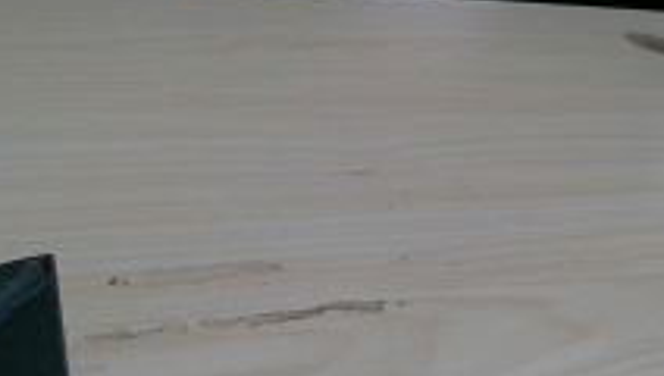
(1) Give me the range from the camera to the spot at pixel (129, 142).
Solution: 29.5 cm.
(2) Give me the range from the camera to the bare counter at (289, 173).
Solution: 29.1 cm.
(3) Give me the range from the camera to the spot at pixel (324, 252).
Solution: 24.9 cm.
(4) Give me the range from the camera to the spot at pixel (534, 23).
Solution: 53.8 cm.
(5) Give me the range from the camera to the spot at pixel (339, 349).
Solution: 20.8 cm.
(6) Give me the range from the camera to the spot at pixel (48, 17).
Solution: 39.9 cm.
